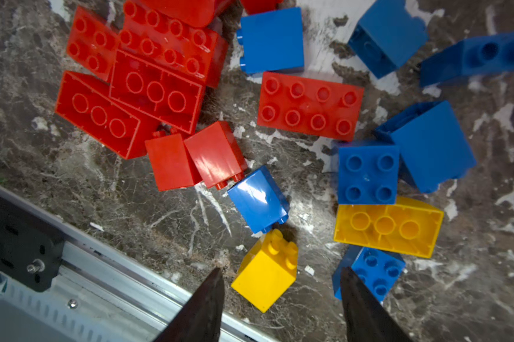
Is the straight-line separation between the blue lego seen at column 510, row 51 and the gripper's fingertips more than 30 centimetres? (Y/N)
N

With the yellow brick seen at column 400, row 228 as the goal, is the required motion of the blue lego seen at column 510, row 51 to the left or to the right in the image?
left

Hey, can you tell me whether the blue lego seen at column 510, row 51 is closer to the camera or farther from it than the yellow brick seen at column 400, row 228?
closer

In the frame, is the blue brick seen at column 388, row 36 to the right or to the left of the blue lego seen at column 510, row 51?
left

